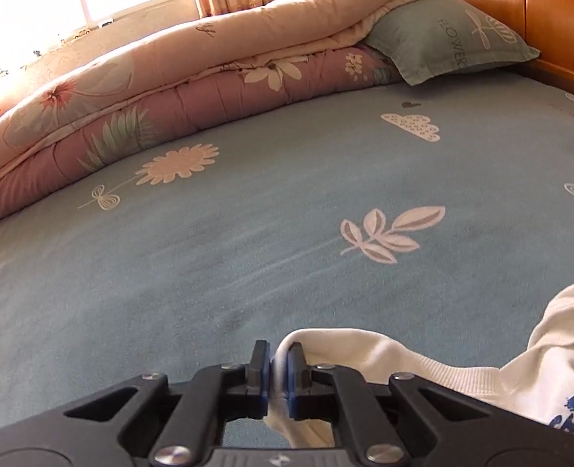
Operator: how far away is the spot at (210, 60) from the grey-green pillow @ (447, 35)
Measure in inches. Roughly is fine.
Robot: 20 inches
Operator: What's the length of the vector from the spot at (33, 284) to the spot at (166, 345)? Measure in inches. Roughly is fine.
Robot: 10 inches
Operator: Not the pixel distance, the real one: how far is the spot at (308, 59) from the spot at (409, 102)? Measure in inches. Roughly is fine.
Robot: 10 inches
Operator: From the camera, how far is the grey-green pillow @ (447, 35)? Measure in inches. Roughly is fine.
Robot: 25 inches
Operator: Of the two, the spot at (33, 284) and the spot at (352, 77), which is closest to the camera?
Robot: The spot at (33, 284)
